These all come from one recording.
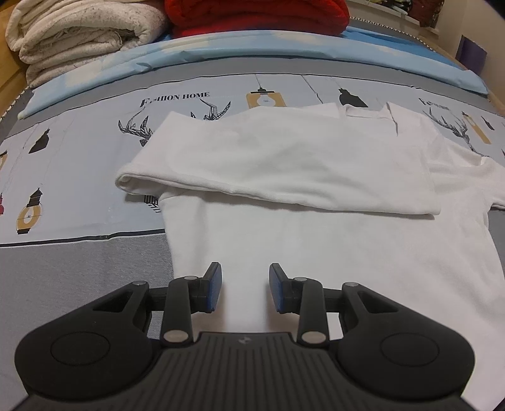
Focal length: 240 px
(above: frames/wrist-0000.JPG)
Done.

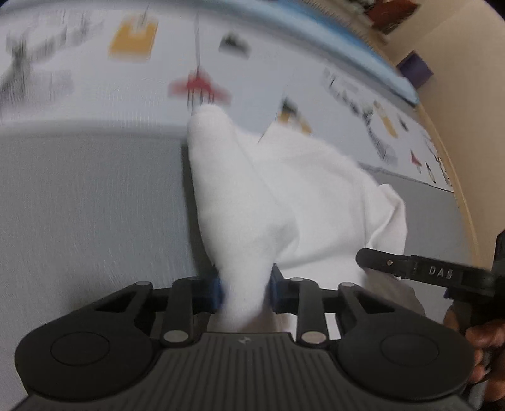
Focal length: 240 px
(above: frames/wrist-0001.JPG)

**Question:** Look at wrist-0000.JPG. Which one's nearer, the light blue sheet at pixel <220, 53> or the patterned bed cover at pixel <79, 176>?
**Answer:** patterned bed cover

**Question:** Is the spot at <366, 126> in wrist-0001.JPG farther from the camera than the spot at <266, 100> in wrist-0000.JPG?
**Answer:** Yes

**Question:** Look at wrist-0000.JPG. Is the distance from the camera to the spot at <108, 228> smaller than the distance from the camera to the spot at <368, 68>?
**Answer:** Yes

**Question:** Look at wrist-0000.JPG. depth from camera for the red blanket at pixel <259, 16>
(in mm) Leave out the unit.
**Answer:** 523

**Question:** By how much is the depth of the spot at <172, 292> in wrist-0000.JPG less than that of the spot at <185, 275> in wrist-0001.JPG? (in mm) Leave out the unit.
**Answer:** 78

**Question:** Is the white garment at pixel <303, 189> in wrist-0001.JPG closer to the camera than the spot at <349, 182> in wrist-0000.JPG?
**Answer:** Yes

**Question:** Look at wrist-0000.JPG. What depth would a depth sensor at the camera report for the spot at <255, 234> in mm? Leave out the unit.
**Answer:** 233

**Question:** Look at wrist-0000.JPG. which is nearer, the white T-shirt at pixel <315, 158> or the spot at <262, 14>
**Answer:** white T-shirt at pixel <315, 158>

